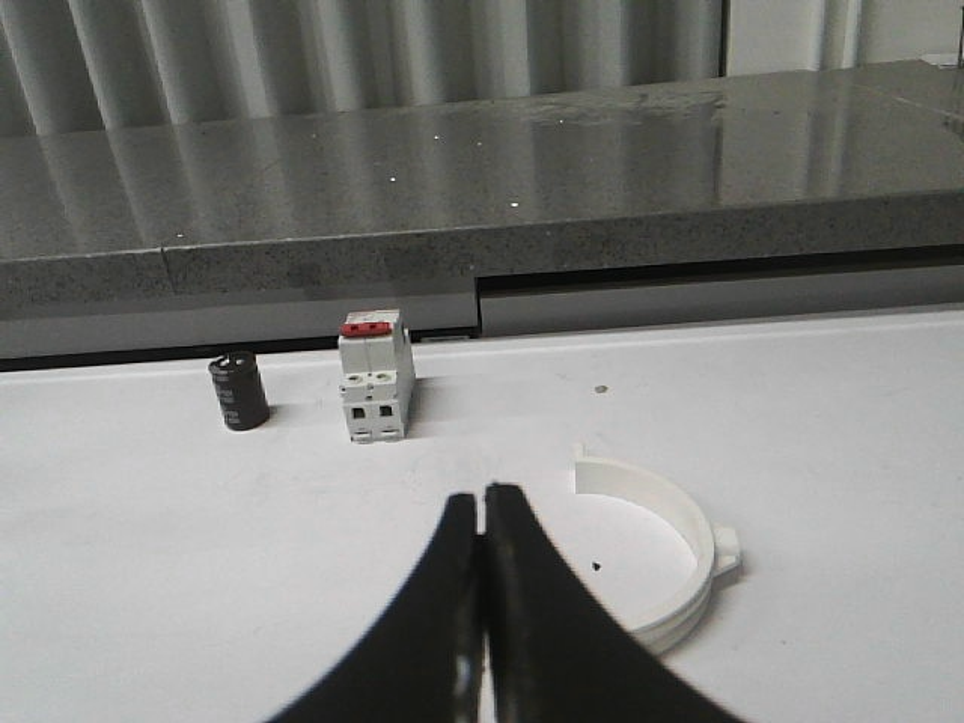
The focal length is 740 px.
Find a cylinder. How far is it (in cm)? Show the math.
Location: (235, 377)
Opposite edges: (229, 353), (251, 426)
Size in the image = √((251 − 229)² + (426 − 353)²) = 76 px
True size ≈ 5.2 cm
Depth = focal length × true size ÷ size in the image = 740 × 5.2 ÷ 76 = 50.6 cm
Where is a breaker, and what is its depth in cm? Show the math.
Location: (372, 342)
Opposite edges: (375, 310), (379, 438)
Size in the image = √((379 − 375)² + (438 − 310)²) = 128 px
True size ≈ 8.3 cm
Depth = focal length × true size ÷ size in the image = 740 × 8.3 ÷ 128 = 48.0 cm
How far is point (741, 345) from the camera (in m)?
0.548
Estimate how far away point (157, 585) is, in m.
0.380
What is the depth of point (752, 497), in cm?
39.8
